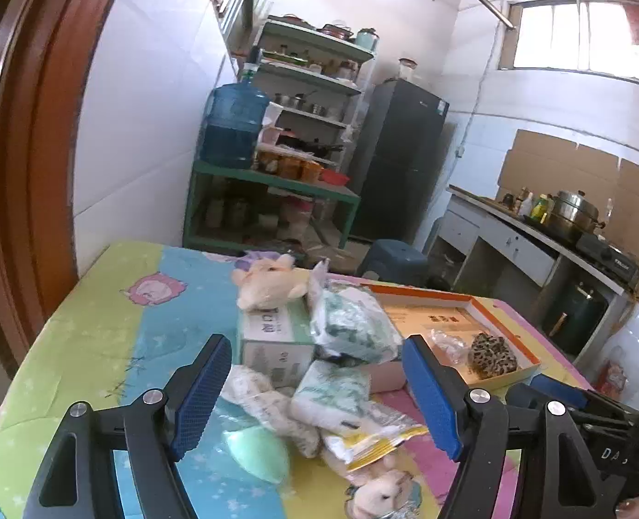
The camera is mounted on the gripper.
> What's the distance from my viewpoint to the plastic-wrapped tissue pack seen at (331, 392)?
A) 31 centimetres
B) 20 centimetres
C) 51 centimetres
B) 20 centimetres
> Depth estimate for the spot at pixel (476, 240), please.
A) 260 centimetres
B) 507 centimetres
C) 68 centimetres
D) 133 centimetres
D) 133 centimetres
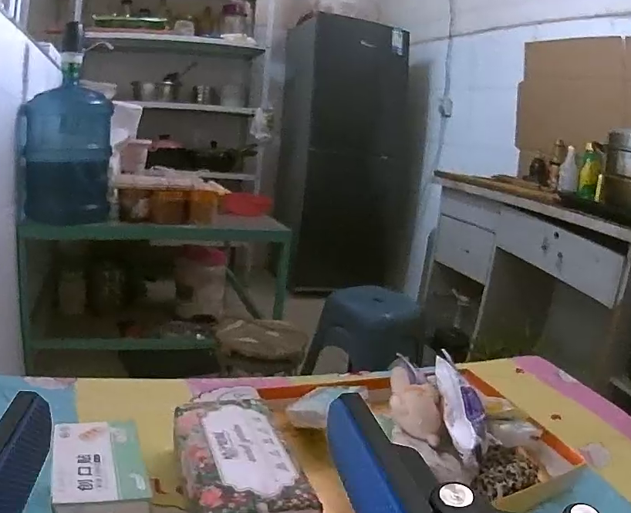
> What's the distance from my viewpoint to the floral tissue box seen at (244, 474)?
A) 62 centimetres
B) 31 centimetres
B) 31 centimetres
> Depth estimate for the blue stool seen at (368, 320), please.
A) 340 centimetres
B) 129 centimetres
C) 551 centimetres
D) 210 centimetres
B) 129 centimetres
